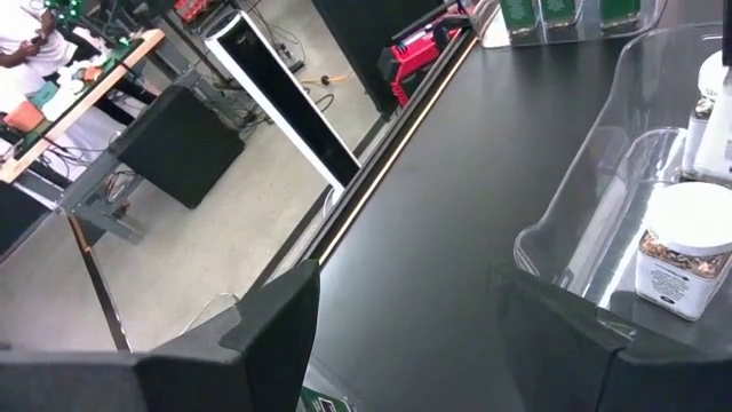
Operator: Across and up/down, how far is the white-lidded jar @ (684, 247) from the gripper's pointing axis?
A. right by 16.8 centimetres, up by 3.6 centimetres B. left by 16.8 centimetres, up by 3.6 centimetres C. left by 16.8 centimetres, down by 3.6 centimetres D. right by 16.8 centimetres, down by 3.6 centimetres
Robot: D.
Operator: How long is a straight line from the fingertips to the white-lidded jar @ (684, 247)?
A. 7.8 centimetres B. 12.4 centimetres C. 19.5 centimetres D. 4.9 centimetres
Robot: C.
